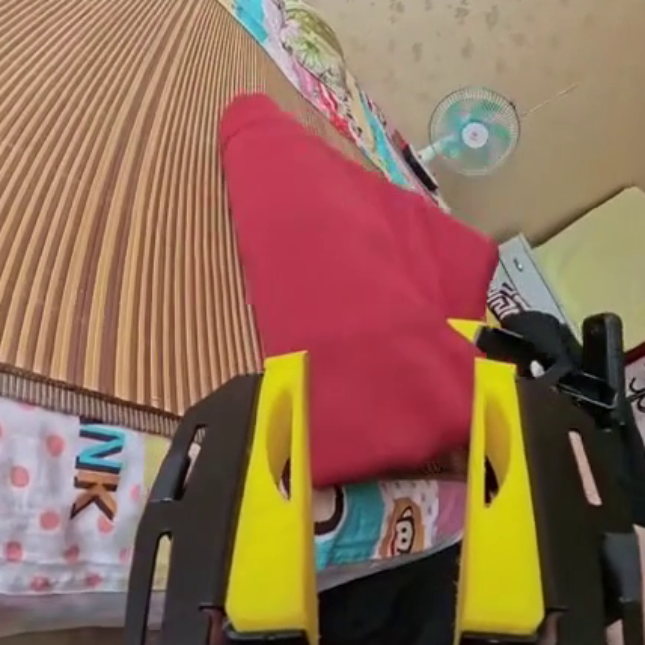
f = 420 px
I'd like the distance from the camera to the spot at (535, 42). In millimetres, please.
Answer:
It's about 1637 mm away.
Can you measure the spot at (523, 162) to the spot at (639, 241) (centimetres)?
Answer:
Roughly 96.4 cm in a straight line.
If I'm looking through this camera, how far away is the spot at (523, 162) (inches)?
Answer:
Maybe 86.7 in.
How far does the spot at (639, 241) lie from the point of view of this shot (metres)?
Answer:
It's about 2.235 m away.
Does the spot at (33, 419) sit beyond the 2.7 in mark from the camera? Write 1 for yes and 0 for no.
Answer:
1
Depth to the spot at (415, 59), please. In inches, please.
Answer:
Close to 66.7 in.
